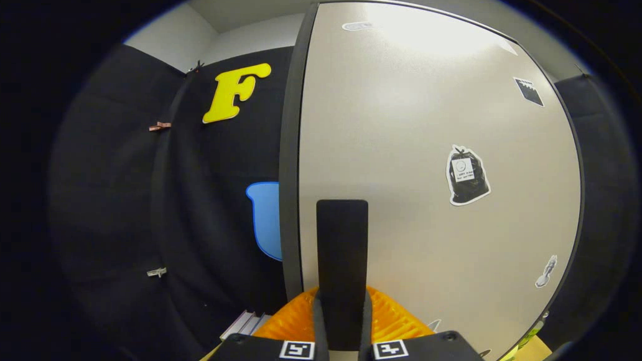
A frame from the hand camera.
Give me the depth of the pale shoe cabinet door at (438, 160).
Approximately 0.131 m.

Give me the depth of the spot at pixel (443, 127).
Approximately 0.132 m.

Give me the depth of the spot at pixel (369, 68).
Approximately 0.151 m.

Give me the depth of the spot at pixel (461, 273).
Approximately 0.117 m.

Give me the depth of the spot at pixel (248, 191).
Approximately 0.639 m.

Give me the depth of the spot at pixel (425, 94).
Approximately 0.138 m.

